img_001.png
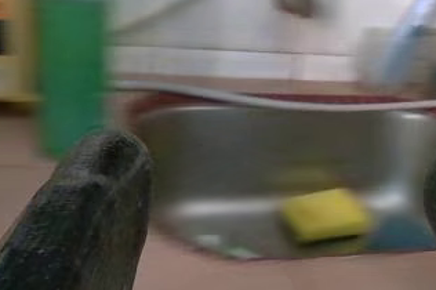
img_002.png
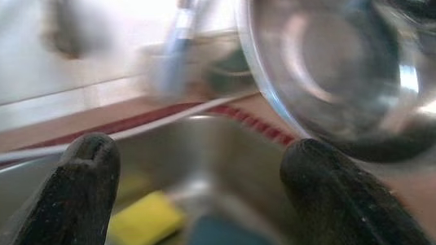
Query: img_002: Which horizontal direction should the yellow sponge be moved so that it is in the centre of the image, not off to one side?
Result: right
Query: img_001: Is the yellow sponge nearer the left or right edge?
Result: right
